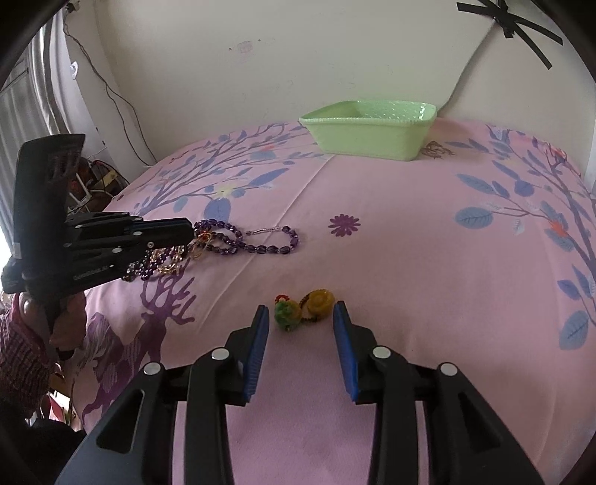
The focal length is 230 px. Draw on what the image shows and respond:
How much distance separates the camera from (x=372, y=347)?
82 millimetres

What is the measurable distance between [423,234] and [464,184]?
0.10 metres

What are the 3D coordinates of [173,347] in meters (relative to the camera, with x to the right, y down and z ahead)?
(-0.092, 0.067, 0.138)

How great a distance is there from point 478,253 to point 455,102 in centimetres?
32.7

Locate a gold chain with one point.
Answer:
[168, 267]

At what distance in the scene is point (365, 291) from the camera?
134 millimetres

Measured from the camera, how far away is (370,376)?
0.228ft

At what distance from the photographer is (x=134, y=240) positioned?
0.13 metres

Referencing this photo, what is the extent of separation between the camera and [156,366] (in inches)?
2.60

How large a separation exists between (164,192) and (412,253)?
0.41 m

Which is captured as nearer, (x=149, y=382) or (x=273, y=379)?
(x=149, y=382)

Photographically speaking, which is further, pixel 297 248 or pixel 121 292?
pixel 121 292

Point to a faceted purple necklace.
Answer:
[261,246]

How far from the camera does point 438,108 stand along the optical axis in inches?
11.25

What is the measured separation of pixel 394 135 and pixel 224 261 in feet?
0.70

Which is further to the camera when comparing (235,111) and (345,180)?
(235,111)

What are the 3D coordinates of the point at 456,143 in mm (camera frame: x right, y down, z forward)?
(232, -164, 251)

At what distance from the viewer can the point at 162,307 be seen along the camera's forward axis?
0.546 ft

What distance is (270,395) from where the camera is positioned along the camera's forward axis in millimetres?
105

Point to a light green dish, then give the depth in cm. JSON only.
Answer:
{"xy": [369, 131], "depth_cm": 22.1}
